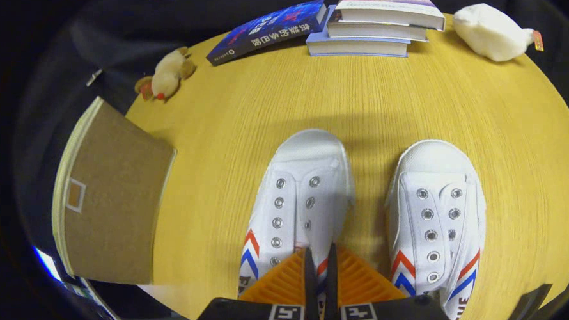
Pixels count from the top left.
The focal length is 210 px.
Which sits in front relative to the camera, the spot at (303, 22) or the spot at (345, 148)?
the spot at (345, 148)
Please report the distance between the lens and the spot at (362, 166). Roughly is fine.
about 198 millimetres
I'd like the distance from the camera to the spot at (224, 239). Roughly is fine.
about 219 millimetres
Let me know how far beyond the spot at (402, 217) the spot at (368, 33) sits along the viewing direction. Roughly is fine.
about 121 millimetres
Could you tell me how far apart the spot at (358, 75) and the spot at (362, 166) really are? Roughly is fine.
about 160 millimetres
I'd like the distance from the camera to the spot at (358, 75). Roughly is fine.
about 261 millimetres
